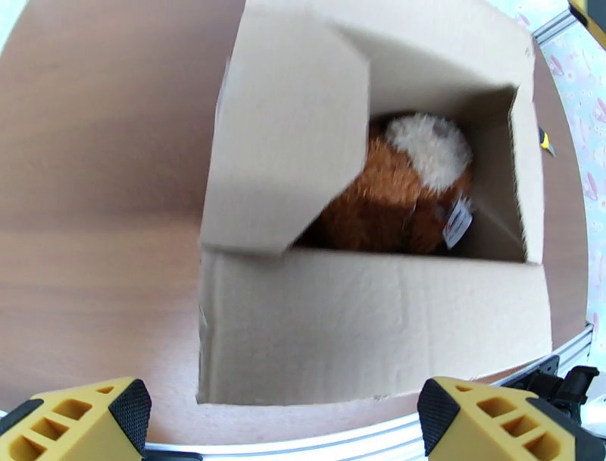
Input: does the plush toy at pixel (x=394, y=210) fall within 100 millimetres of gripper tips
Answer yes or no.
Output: No.
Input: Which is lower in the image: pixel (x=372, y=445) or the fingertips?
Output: Pixel (x=372, y=445).
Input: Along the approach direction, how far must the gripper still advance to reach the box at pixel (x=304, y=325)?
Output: Approx. 4.7 centimetres.
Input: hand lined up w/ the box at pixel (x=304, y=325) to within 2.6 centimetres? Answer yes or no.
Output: Yes.
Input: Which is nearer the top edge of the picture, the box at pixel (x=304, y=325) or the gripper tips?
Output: The box at pixel (x=304, y=325).
